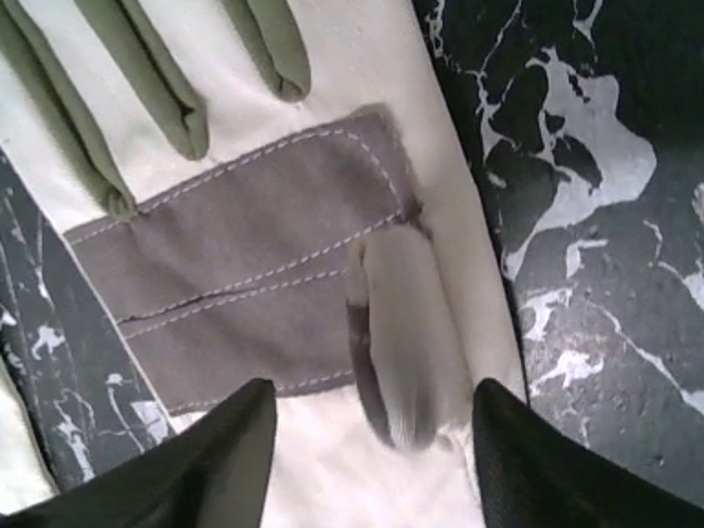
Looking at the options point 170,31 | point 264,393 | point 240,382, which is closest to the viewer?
point 264,393

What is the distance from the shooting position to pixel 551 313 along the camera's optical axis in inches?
7.39

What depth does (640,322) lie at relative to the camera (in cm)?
17.9

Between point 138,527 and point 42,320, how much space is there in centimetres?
21.5

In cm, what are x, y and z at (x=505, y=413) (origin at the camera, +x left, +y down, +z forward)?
(-2.6, 2.5, 11.7)

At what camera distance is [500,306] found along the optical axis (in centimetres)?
19.0

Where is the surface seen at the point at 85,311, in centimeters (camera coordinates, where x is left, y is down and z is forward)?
(9.4, 1.7, 25.7)

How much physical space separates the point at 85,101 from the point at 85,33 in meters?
0.019

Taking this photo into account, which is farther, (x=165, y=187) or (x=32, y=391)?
(x=32, y=391)

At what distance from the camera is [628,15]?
0.490 ft

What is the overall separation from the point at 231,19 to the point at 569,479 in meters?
0.133

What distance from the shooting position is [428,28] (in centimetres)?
16.6

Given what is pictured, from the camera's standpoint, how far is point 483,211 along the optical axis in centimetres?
18.2

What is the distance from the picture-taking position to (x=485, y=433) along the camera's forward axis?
5.09 inches

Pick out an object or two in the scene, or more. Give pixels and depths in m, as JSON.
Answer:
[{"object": "grey-patched white fabric glove", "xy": [256, 264], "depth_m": 0.211}]

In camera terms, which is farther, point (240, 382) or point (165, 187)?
point (240, 382)

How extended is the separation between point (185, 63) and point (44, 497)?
0.219 m

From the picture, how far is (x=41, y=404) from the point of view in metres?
0.293
